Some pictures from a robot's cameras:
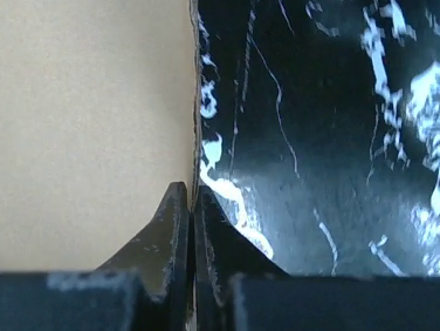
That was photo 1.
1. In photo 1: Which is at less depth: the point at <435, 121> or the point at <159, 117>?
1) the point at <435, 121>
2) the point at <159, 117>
2)
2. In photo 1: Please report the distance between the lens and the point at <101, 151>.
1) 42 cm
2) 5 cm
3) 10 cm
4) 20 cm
4)
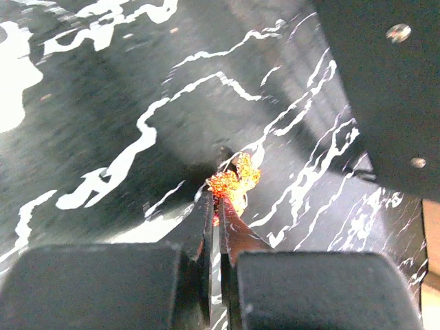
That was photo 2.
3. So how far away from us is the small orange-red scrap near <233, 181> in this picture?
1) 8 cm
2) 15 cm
2)
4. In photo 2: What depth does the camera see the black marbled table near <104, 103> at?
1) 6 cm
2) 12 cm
2)
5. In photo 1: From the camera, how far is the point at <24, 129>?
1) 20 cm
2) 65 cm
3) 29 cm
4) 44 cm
1)
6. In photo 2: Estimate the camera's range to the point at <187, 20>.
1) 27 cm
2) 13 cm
2)
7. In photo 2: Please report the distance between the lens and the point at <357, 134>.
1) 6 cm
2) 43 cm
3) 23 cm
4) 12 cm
3)
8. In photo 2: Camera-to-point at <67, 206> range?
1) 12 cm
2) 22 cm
1)
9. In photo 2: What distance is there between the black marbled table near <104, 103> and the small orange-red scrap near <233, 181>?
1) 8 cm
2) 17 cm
1)
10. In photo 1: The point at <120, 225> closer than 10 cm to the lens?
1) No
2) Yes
1)
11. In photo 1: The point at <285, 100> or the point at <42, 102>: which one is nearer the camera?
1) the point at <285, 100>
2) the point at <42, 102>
2)
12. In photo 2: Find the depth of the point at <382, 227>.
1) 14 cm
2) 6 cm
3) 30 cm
3)
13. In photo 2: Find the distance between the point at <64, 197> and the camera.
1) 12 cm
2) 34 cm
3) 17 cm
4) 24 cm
1)
